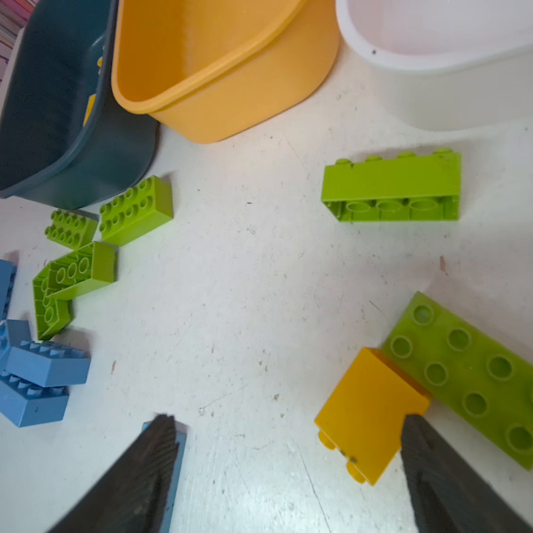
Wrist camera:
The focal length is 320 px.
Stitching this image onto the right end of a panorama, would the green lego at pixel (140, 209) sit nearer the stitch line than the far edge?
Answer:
Yes.
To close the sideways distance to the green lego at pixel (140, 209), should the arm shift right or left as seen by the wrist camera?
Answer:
Left.
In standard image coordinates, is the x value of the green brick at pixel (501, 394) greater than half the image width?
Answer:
Yes.
